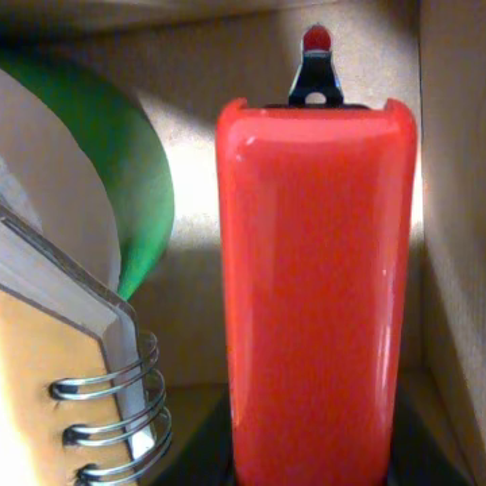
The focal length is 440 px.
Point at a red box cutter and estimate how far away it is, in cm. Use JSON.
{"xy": [315, 159], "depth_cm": 4.9}
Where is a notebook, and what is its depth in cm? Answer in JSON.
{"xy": [18, 328], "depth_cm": 6.2}
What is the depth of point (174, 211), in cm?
14.8
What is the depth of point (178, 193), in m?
0.147
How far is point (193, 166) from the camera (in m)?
0.144
